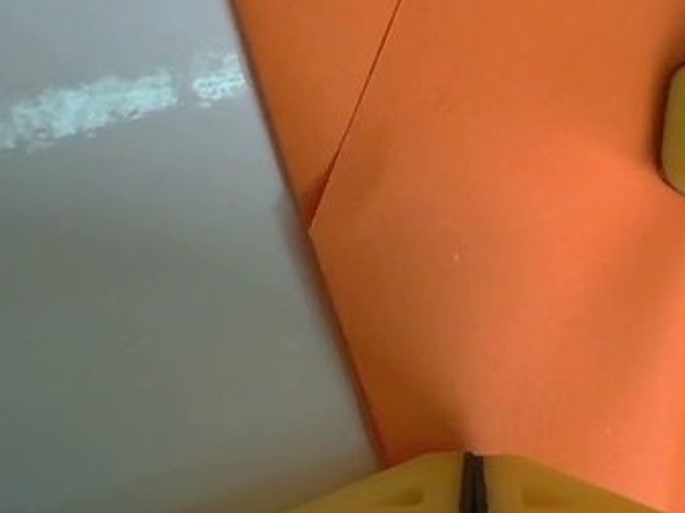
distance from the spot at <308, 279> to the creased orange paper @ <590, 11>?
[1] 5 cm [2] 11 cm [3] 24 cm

[1]

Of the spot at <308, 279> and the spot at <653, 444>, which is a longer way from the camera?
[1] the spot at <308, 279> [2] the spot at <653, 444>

[2]

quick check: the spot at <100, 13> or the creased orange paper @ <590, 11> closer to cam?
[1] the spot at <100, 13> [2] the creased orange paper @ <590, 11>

[1]

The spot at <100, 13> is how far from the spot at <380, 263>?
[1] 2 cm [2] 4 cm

[2]

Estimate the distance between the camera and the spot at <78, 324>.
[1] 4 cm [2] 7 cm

[2]

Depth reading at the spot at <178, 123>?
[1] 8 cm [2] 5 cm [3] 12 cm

[1]

